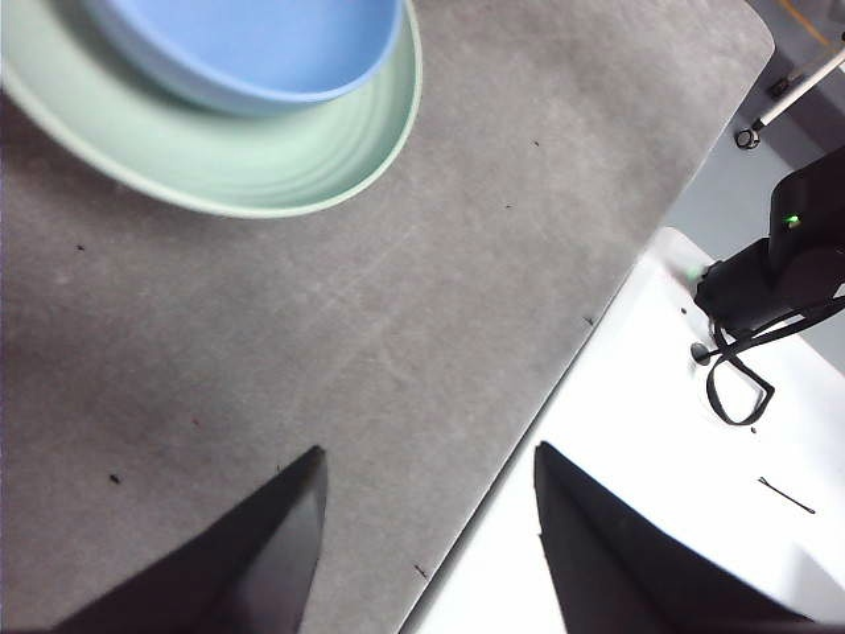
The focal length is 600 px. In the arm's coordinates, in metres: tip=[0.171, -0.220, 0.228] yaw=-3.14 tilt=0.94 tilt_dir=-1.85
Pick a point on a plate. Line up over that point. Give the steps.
Plate: pixel (213, 159)
Going straight down, the gripper lands at: (281, 581)
Gap right in the picture ≈ -0.068 m
Gap up in the picture ≈ 0.190 m
Picture right, in the arm's axes = (cos(yaw), sin(yaw)) = (cos(-3.14), sin(-3.14)) = (-1.000, -0.002)
Picture up, in the arm's axes = (-sin(yaw), cos(yaw)) = (0.002, -1.000)
Move = gap right · picture right + gap up · picture up = -0.068 · (-1.000, -0.002) + 0.190 · (0.002, -1.000) = (0.068, -0.190) m
New position = tip + move = (0.171, -0.220) + (0.068, -0.190) = (0.239, -0.410) m
Length of the move = √(0.068² + (-0.190)²) = 0.202 m
Lined up to begin with (within 0.02 m)? 0.202 ≥ 0.02, so no
